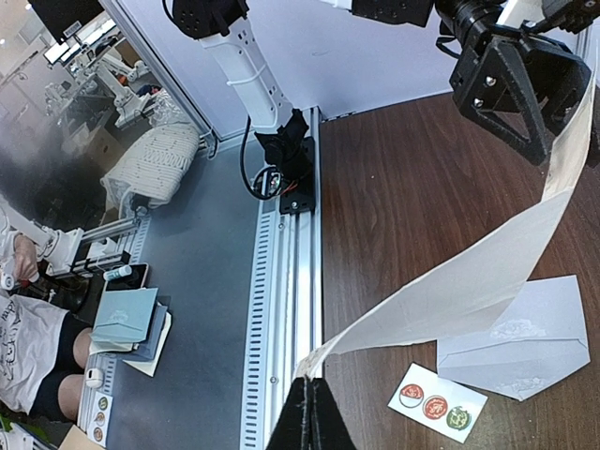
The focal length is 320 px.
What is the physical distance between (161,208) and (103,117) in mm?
2890

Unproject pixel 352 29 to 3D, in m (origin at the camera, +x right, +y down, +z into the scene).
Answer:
(0.099, -0.403, 0.575)

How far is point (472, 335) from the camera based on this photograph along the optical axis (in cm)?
36.4

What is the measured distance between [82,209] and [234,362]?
2868 millimetres

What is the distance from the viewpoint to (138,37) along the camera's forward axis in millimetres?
549

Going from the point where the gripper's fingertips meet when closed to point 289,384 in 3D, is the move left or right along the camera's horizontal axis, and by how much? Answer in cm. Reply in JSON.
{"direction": "left", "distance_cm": 2.4}

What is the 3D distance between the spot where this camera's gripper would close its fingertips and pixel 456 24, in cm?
28.5

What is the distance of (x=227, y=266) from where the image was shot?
582 mm

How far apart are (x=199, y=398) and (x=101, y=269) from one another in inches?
19.40

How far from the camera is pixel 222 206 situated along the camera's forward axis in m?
0.678

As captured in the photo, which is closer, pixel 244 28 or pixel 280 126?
pixel 244 28

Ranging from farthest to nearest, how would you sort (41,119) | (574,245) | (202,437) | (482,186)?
(41,119), (482,186), (202,437), (574,245)

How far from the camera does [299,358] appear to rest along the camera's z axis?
439 millimetres

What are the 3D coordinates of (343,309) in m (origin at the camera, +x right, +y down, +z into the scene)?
(0.058, 0.129, 0.460)

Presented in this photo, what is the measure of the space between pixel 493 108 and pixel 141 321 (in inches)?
25.70

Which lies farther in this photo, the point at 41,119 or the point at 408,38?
the point at 41,119

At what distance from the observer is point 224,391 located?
447 mm

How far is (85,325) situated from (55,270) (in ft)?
0.681

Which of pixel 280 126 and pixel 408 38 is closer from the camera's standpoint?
pixel 280 126

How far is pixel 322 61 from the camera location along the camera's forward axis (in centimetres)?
64.7

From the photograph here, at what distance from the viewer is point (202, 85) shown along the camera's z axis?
27.21 inches

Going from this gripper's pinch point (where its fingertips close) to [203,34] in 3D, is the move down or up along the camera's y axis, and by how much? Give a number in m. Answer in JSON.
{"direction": "up", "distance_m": 0.299}

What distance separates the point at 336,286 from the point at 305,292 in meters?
0.051

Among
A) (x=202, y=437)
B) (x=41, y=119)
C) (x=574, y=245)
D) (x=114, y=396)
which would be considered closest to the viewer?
(x=574, y=245)

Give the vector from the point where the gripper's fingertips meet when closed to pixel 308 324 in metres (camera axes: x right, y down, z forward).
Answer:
(0.005, 0.099, 0.372)

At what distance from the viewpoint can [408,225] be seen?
494mm

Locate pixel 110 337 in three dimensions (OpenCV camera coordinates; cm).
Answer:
(-41.8, 24.7, 56.5)
